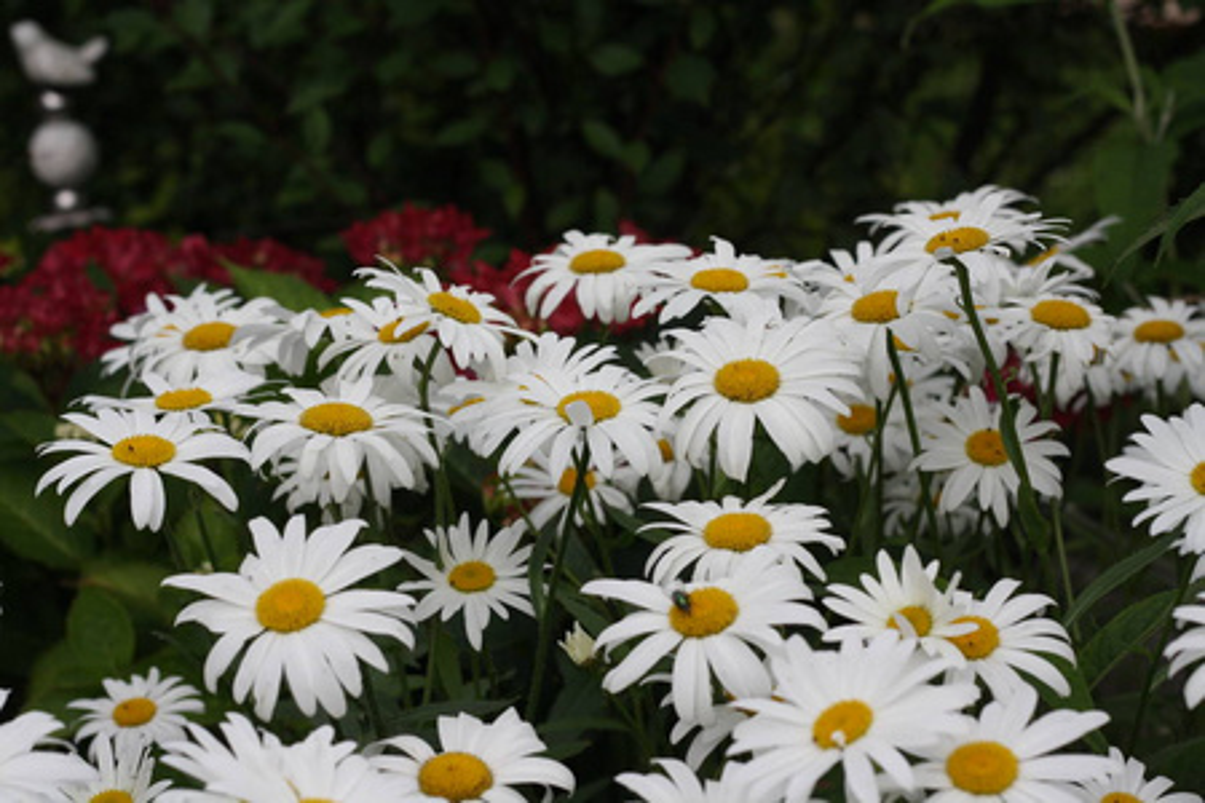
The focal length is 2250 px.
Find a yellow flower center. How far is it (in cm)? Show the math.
Pixel: (705, 614)
Opposite edges: (670, 622), (737, 606)
Span in the image = √((737 − 670)² + (622 − 606)²) = 69 px
True span ≈ 2.5 cm
Distance from the camera = focal length × true span ÷ span in the image = 2250 × 2.5 ÷ 69 = 81.5 cm
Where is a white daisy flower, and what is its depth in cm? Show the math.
Pixel: (298, 616)
Opposite edges: (178, 622), (411, 598)
Span in the image = √((411 − 178)² + (622 − 598)²) = 234 px
True span ≈ 8.5 cm
Distance from the camera = focal length × true span ÷ span in the image = 2250 × 8.5 ÷ 234 = 81.7 cm
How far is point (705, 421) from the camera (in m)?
0.889
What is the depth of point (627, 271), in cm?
101.9
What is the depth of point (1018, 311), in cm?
100.7
